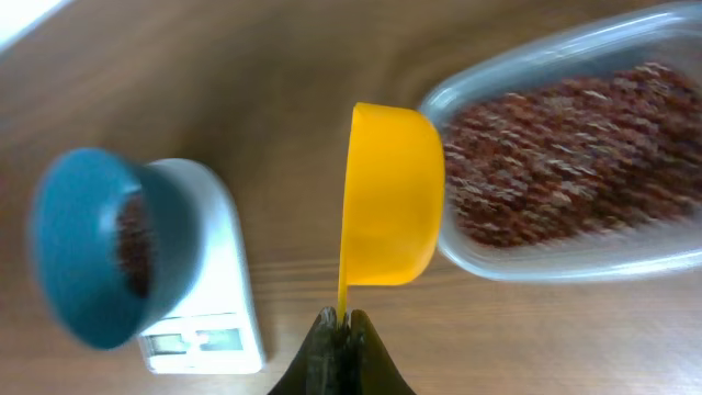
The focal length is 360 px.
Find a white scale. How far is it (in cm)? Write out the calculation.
Pixel: (203, 340)
Edges: (201, 165), (201, 373)
Size in pixels = 373 - 165 = 208 px
Real size ≈ 21.3 cm
Distance from the camera = focal length × real size / size in pixels = 360 × 21.3 / 208 = 36.9 cm
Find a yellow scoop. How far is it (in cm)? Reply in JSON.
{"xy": [393, 193], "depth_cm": 9.7}
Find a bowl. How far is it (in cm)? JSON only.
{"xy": [652, 34], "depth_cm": 16.5}
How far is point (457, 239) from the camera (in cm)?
20.3
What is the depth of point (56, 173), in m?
0.312
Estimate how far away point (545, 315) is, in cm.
24.6
